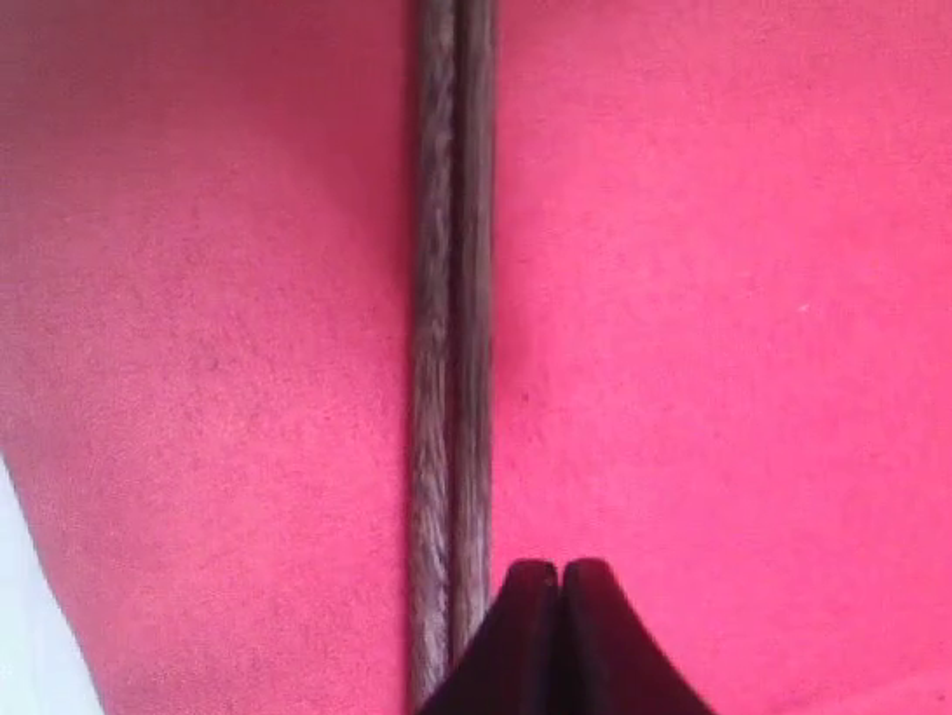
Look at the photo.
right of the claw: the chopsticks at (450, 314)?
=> no
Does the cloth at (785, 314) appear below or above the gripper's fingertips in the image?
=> above
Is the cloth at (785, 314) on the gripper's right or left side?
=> right
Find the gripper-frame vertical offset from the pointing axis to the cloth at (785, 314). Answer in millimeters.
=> up 29mm
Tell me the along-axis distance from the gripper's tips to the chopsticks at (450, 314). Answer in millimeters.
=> about 43mm
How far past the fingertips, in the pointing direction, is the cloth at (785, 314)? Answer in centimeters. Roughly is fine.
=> about 5cm
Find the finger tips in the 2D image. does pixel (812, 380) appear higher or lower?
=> higher
